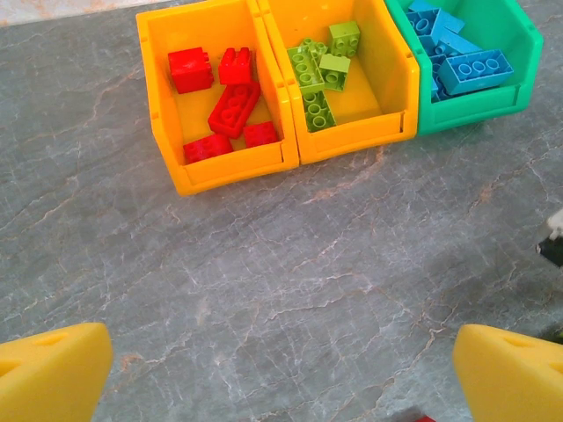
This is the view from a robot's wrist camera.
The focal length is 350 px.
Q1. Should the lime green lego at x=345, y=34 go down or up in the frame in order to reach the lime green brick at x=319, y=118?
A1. down

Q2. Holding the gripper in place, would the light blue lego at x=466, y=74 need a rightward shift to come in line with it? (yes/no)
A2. no

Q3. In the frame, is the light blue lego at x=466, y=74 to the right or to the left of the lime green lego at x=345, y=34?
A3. right

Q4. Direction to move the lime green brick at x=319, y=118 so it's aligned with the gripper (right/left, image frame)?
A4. left

